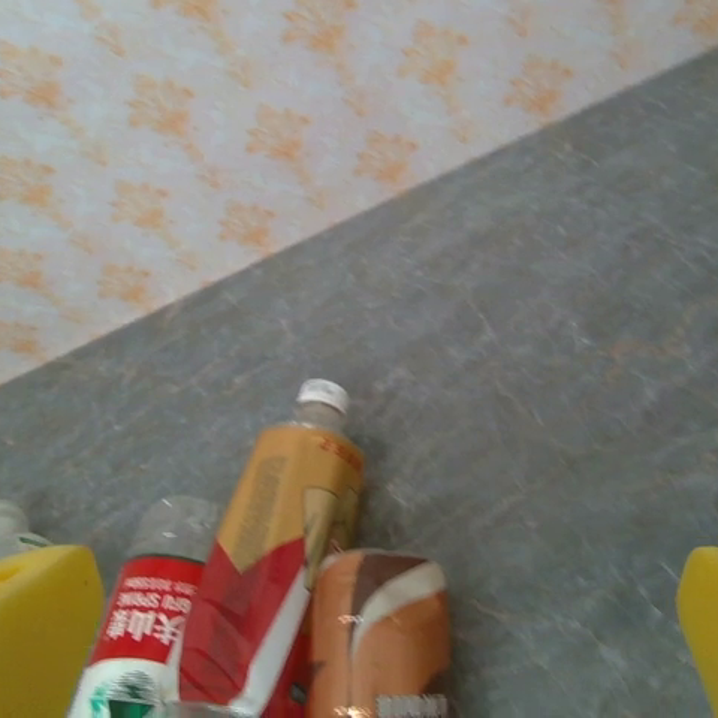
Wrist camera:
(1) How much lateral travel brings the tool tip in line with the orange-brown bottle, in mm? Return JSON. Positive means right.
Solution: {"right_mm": -4}
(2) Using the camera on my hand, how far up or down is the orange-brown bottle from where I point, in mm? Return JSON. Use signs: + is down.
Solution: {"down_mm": 129}
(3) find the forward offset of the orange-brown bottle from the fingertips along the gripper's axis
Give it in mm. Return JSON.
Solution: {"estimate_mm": 91}
